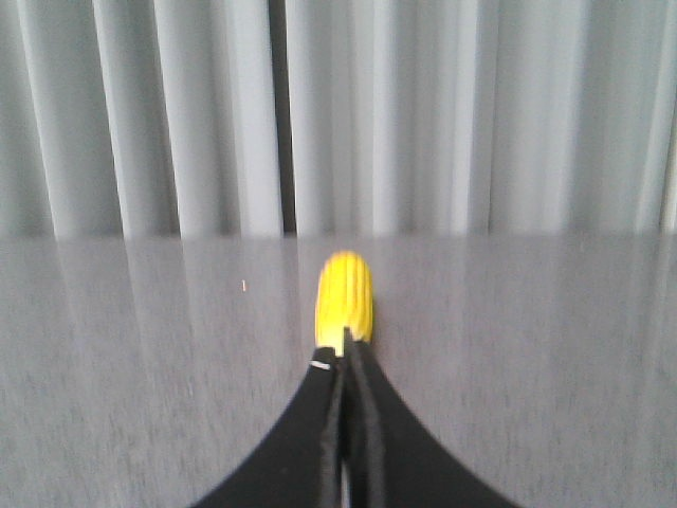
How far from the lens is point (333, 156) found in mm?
748

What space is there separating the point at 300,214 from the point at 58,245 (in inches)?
13.90

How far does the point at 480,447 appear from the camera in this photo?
0.30 metres

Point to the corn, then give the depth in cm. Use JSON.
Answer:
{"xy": [346, 300], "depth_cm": 40.9}

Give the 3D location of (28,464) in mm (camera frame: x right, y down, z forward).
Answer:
(-177, 128, 302)

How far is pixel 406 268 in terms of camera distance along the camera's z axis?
617 millimetres

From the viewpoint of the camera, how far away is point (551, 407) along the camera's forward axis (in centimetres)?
34.0

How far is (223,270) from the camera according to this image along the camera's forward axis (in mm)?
627

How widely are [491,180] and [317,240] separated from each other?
260mm

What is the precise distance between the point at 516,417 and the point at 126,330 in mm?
332

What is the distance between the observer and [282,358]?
0.41m

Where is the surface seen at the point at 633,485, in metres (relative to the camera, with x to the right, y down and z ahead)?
(0.155, 0.127, 0.273)

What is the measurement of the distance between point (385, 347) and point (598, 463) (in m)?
0.17

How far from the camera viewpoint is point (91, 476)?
0.29m

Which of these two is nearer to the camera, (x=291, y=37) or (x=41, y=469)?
(x=41, y=469)

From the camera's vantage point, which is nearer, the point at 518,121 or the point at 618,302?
the point at 618,302

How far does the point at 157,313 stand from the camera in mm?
503

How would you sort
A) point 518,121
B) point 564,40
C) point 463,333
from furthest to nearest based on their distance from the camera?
1. point 518,121
2. point 564,40
3. point 463,333
